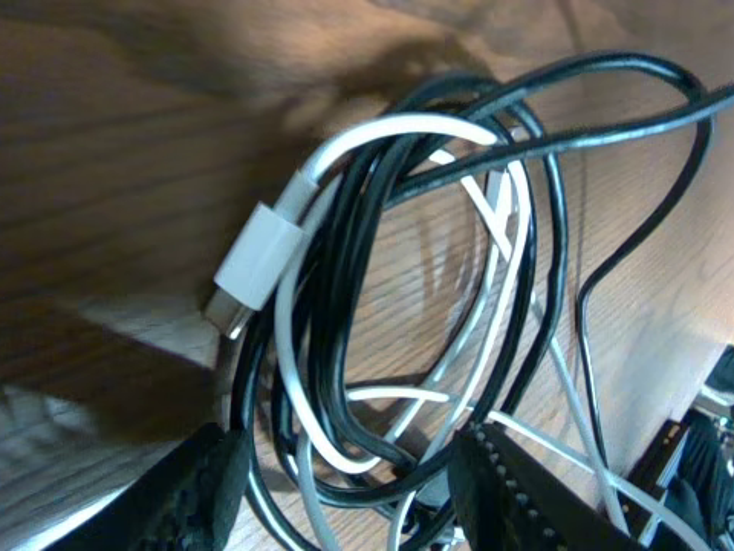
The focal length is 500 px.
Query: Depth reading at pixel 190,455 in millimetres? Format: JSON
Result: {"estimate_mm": 78}
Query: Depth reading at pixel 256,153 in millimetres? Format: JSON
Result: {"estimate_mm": 91}
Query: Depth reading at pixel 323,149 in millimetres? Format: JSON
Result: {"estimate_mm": 86}
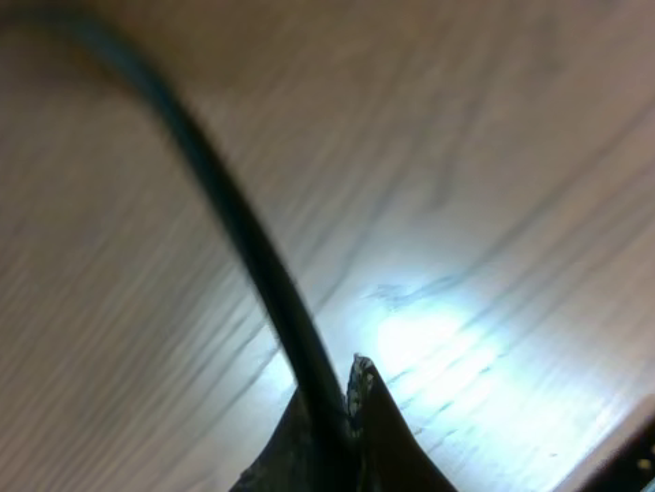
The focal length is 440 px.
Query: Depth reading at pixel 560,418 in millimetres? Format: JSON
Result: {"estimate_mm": 255}
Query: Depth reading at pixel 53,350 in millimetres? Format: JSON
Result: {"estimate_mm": 193}
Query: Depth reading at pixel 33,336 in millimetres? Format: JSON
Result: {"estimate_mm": 190}
